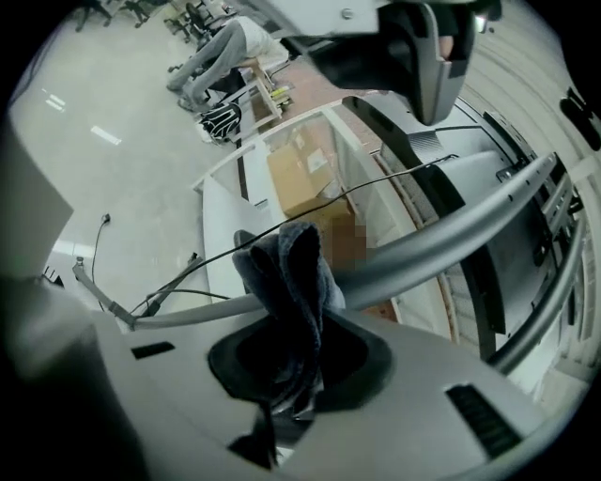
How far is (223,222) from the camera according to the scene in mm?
860

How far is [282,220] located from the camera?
1.847ft

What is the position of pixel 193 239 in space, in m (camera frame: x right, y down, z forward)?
(-0.734, 0.009, 0.802)

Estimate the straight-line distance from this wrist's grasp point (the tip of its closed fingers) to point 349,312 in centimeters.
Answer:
4.3

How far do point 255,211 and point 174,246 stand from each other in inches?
28.72

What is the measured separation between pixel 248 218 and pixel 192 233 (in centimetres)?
44.5

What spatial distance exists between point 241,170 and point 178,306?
166.3cm

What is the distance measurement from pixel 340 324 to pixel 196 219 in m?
1.15

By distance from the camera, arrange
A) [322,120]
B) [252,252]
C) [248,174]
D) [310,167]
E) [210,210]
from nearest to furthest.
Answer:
[252,252]
[310,167]
[322,120]
[210,210]
[248,174]

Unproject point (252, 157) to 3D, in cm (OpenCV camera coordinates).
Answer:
(-67.8, -104.7, 163.8)

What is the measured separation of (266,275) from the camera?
80mm

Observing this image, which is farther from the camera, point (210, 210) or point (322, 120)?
point (210, 210)

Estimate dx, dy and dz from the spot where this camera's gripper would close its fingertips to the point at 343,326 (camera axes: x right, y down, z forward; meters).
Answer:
(0.029, -0.003, -0.036)

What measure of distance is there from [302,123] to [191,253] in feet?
3.39

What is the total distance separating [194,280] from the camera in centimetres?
67.8

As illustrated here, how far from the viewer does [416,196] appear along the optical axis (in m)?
0.87

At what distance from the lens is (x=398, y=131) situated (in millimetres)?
247

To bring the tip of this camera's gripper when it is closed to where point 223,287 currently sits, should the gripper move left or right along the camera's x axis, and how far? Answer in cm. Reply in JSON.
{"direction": "left", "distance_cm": 42.7}

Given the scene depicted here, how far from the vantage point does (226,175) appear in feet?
4.74

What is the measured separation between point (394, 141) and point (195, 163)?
1.54m

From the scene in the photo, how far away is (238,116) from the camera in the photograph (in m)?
1.26

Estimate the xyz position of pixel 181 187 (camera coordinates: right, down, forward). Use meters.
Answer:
(-0.933, -0.383, 0.844)

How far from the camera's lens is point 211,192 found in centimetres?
85.3

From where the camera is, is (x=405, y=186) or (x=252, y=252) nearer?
(x=252, y=252)

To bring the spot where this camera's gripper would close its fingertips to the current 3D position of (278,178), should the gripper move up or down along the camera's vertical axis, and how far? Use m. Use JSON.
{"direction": "up", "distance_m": 0.316}

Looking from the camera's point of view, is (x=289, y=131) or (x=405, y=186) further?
(x=405, y=186)

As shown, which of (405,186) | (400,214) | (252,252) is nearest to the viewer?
(252,252)
